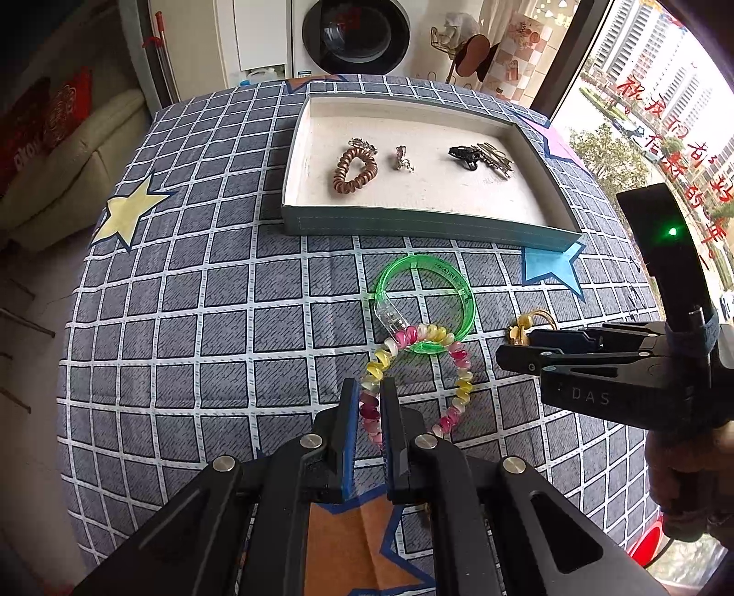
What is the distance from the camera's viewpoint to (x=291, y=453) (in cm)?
7.0

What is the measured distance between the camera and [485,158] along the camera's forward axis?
0.945 ft

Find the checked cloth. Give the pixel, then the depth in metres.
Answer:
[229,321], 0.193 metres

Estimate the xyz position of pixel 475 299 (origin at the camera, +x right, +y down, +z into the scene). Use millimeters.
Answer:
(86, -12, 221)

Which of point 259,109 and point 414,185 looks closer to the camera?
point 414,185

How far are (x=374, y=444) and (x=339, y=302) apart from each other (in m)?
0.10

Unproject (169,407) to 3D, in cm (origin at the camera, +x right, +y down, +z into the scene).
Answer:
(-14.8, 7.0, 16.3)

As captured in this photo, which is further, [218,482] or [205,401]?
[205,401]

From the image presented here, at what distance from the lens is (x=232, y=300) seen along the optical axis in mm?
199

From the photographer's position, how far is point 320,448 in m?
0.07

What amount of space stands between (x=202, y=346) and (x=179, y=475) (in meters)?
0.10

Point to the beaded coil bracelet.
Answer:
[461, 367]

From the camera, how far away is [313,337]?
19.5cm

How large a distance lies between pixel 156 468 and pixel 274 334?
0.15 m

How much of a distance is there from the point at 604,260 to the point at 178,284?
1.539 feet

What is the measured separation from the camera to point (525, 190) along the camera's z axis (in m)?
0.28

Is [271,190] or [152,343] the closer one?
[152,343]

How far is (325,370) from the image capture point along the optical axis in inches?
7.39

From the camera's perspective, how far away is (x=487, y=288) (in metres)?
0.23
